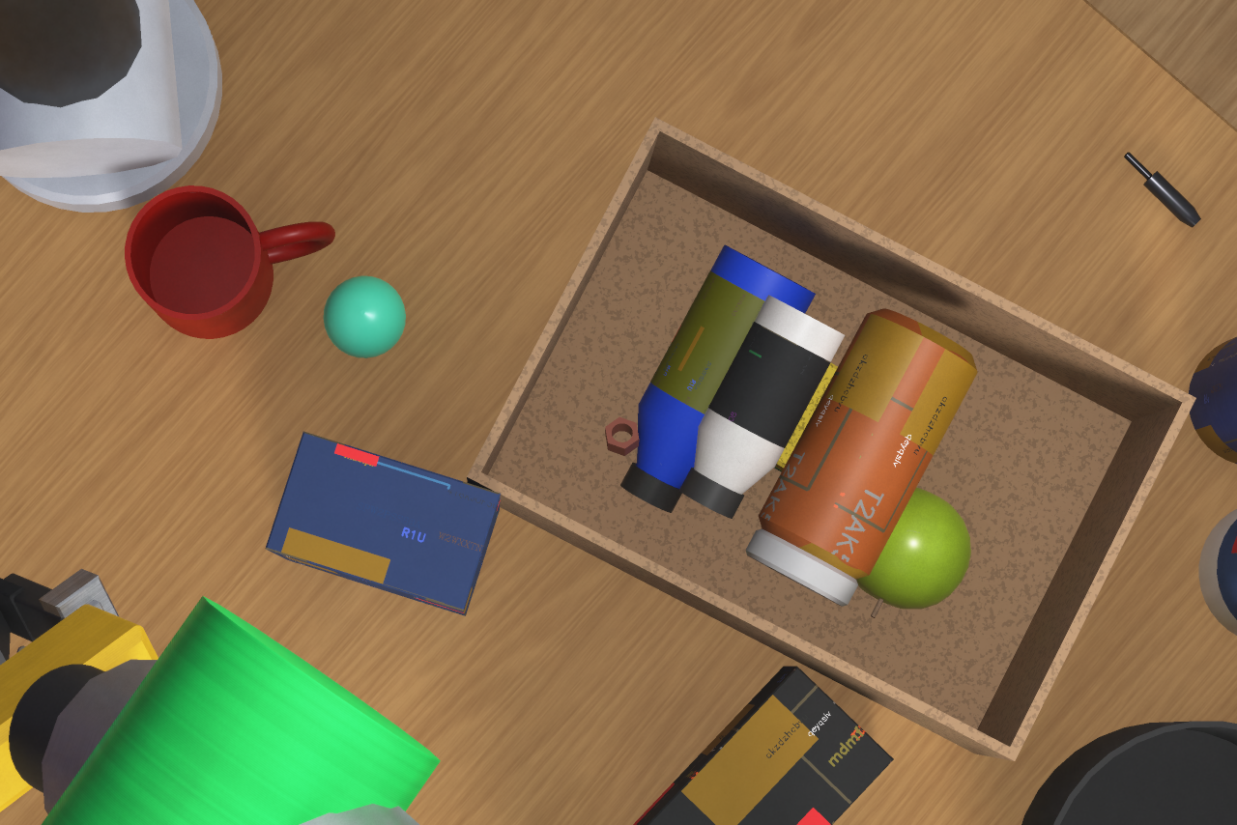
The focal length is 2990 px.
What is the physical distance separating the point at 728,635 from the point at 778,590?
3.5 cm

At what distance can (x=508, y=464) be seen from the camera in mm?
1572

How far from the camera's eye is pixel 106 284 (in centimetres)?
157.4

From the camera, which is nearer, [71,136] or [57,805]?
[57,805]

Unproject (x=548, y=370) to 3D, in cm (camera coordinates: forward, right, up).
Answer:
(157.7, -3.7, 2.2)

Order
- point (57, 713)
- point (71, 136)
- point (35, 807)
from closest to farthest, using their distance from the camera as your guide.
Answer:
point (57, 713)
point (71, 136)
point (35, 807)

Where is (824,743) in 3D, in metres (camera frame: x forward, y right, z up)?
(1.497, 0.103, -0.166)

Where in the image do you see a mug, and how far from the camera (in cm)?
[210,259], 157.3 cm

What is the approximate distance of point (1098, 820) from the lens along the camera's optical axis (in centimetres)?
156.8

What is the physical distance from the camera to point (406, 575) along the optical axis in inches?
55.53

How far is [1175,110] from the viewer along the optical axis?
1.61 m

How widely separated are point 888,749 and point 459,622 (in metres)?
0.23

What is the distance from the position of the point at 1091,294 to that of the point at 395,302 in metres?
0.37

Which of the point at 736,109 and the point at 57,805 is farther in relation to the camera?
the point at 736,109

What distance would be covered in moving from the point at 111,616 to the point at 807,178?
1.658 ft

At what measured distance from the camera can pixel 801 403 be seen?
57.99 inches

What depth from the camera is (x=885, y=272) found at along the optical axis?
1.53 metres

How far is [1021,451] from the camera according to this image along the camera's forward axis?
158.4cm

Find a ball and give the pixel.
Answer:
(364,317)
